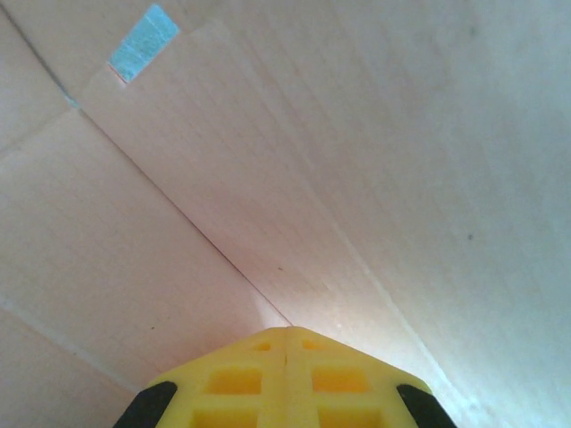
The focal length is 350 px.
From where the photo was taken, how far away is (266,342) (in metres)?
0.082

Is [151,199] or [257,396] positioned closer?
[257,396]

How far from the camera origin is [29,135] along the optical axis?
0.233ft

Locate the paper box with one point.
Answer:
[311,179]

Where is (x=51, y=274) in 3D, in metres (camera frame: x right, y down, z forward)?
(-0.047, 0.012, 0.070)

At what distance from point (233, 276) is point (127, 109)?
51mm

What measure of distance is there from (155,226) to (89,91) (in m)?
0.034

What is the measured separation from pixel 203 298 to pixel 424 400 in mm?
57

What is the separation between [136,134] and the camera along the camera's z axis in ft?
0.271

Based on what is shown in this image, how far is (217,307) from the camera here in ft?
0.312

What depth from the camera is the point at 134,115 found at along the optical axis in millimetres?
81

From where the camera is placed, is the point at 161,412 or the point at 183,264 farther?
the point at 183,264

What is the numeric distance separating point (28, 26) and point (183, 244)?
5.8cm

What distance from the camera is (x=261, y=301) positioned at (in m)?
0.106

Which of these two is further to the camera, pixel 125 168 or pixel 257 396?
pixel 125 168

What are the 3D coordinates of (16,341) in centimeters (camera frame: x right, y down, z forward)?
(-5.0, 2.4, 6.4)

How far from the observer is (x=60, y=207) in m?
0.073

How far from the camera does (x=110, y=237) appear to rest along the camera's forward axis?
7.9 cm
